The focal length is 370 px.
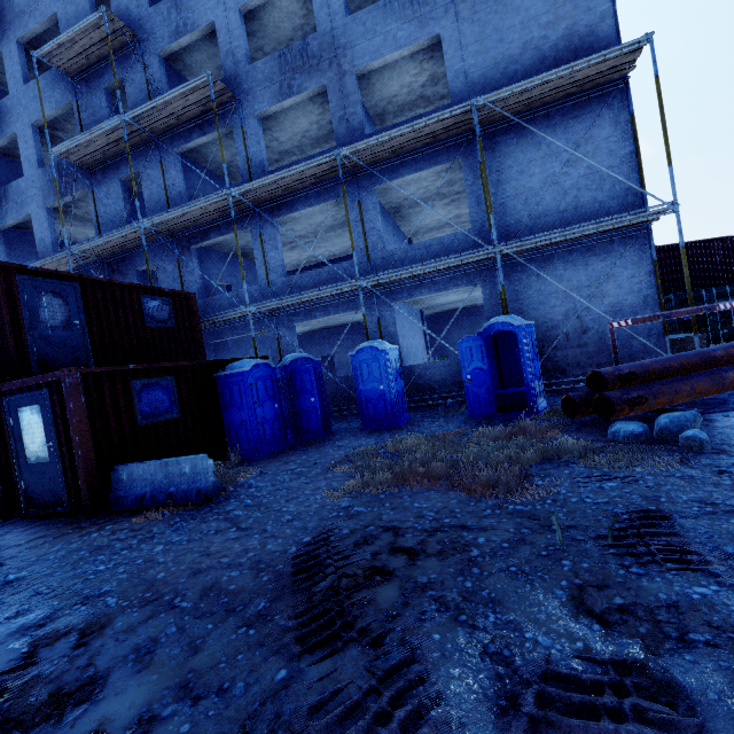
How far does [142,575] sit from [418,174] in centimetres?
1263

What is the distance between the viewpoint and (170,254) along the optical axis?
15.4 meters

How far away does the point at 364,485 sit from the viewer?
5.59 metres

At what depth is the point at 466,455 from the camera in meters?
5.93

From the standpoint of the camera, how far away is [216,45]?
15.6m

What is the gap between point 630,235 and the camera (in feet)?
34.0

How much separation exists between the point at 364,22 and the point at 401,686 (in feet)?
55.2

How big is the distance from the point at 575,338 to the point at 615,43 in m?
8.21

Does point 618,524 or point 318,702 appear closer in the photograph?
point 318,702

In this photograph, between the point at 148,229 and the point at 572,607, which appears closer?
the point at 572,607

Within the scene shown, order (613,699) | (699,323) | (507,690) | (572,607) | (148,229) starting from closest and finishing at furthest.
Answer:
(613,699) < (507,690) < (572,607) < (148,229) < (699,323)

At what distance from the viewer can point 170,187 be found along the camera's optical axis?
49.9 ft

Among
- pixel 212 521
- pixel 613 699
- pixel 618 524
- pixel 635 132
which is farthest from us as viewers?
pixel 635 132

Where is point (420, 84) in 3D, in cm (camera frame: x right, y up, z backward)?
(208, 1103, -1431)

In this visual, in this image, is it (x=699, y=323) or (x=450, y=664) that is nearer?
(x=450, y=664)

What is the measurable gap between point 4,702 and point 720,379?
1044cm

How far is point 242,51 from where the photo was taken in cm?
1377

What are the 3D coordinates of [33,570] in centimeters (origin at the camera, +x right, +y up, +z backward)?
(-415, -253, -457)

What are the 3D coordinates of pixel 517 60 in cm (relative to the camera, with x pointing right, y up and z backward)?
(450, 915, -1095)

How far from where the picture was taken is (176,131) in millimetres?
14641

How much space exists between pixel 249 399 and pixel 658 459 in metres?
7.82

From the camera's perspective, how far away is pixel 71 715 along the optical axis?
2.46 metres

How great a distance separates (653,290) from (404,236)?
11.7 m
